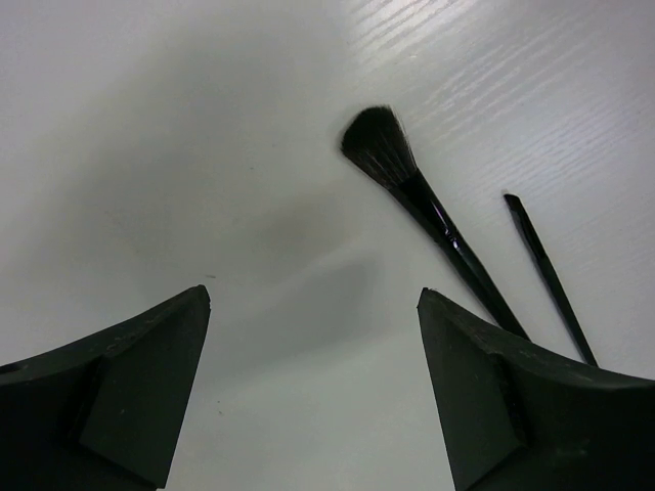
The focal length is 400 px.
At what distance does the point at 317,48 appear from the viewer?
5.98 inches

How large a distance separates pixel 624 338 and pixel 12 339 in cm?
32.8

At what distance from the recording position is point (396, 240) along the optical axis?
188 mm

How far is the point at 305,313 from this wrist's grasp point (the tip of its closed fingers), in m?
0.059

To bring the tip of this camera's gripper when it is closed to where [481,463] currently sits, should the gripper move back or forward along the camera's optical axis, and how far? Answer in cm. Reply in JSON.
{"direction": "back", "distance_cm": 5.9}

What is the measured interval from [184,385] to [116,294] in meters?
0.097

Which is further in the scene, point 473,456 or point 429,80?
point 429,80

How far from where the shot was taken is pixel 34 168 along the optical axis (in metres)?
0.170

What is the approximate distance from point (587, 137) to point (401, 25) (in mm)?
93

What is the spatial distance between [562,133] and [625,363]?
145 millimetres

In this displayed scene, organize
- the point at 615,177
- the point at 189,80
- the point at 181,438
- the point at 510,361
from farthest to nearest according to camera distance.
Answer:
the point at 181,438 > the point at 615,177 > the point at 189,80 > the point at 510,361

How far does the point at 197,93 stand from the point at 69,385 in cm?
12.2

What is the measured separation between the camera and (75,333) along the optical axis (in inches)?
8.19

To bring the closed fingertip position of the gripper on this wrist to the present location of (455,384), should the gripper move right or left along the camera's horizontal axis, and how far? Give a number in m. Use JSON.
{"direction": "right", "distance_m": 0.040}

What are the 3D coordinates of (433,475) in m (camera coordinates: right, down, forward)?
(0.068, 0.152, 0.264)

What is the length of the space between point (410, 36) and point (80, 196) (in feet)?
0.507

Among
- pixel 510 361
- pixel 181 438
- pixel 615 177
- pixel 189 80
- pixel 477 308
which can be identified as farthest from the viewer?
pixel 181 438

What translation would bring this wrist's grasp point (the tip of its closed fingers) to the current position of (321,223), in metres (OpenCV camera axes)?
(0.002, -0.029, 0.034)

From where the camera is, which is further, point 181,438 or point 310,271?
point 181,438

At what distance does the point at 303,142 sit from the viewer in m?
0.167

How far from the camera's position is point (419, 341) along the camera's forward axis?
214 mm

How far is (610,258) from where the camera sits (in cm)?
19.5

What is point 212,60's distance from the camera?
0.153m

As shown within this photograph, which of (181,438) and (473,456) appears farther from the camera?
(181,438)

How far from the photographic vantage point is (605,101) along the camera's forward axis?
6.40 inches

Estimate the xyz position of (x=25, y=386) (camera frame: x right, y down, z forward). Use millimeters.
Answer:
(-46, 21, 60)

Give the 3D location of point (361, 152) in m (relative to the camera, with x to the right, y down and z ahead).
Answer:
(0.012, -0.038, 0.162)
